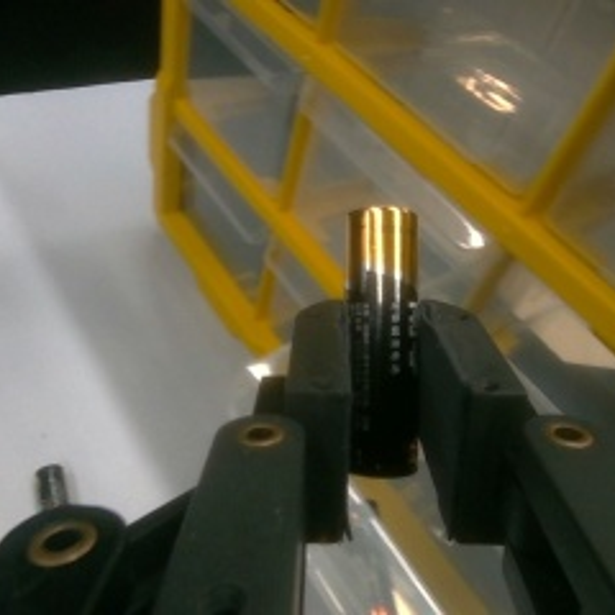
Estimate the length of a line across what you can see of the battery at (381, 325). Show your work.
Actual size: about 5.2 cm
Opposite edges: (381, 206), (381, 475)
Size in pixels = 475 - 206 = 269 px
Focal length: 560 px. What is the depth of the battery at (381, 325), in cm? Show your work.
Distance = focal length * actual size / size in pixels = 560 * 5.2 / 269 = 10.8 cm
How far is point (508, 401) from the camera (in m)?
0.07
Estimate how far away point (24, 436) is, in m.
0.31
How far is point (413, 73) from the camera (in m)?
0.21
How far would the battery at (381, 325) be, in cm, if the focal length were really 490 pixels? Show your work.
Distance = focal length * actual size / size in pixels = 490 * 5.2 / 269 = 9.5 cm
